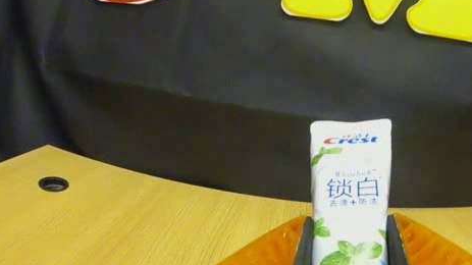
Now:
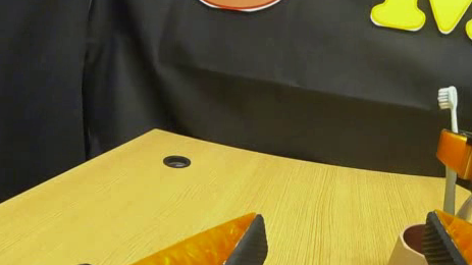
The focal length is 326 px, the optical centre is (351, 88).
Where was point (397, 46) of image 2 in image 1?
[315, 41]
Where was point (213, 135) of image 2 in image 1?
[105, 153]
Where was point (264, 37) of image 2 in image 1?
[154, 34]
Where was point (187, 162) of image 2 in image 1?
[64, 185]
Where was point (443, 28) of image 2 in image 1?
[377, 16]
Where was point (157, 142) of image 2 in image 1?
[41, 160]
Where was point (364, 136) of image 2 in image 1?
[275, 158]
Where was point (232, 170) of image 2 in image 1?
[116, 196]
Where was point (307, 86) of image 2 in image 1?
[200, 94]
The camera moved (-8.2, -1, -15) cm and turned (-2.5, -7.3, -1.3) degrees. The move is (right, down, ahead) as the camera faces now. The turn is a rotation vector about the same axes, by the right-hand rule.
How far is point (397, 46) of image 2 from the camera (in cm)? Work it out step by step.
In image 1: (315, 41)
Lens distortion: too large to triangulate
Estimated depth ≈ 63.4 cm
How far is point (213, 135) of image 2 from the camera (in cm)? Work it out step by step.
In image 1: (105, 153)
Lens distortion: too large to triangulate
Estimated depth ≈ 64.9 cm
